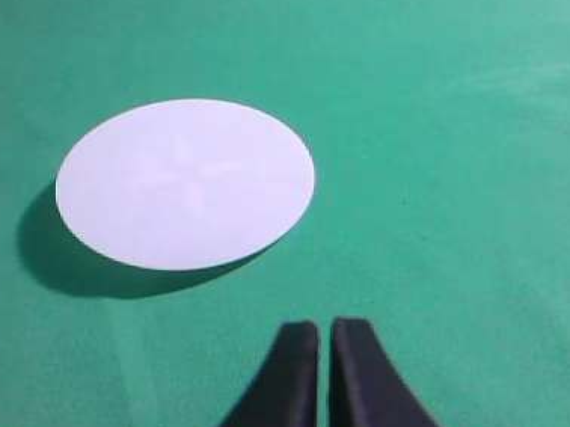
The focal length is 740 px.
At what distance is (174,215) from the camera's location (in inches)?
10.62

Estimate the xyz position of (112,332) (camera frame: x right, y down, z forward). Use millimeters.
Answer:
(-56, 39, 248)

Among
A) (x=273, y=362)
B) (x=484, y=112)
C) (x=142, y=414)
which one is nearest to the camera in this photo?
(x=273, y=362)

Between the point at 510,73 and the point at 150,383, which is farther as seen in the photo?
the point at 510,73

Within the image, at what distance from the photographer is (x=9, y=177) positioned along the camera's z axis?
0.311m

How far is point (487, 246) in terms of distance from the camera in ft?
0.830

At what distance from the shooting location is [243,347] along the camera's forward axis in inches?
9.33

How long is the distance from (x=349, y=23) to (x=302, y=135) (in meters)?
0.091

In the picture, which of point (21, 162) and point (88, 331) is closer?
point (88, 331)

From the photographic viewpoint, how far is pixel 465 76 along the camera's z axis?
32.4 centimetres

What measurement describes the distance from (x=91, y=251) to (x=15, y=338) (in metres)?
0.040

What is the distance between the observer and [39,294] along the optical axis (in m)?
0.263

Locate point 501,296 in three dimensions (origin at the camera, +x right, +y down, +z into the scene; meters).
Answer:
(0.070, 0.027, 0.238)

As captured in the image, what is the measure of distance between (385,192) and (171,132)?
0.302ft

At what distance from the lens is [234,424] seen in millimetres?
86

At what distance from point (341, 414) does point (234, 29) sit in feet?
1.009

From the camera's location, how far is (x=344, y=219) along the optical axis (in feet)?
0.883

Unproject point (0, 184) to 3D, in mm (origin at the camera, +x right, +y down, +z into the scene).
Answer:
(-115, -12, 308)

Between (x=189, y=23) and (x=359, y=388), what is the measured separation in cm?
31.9

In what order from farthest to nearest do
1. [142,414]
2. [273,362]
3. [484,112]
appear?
1. [484,112]
2. [142,414]
3. [273,362]

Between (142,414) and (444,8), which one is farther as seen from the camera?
(444,8)

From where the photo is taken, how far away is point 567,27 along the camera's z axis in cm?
34.2

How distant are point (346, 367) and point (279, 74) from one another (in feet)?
0.840
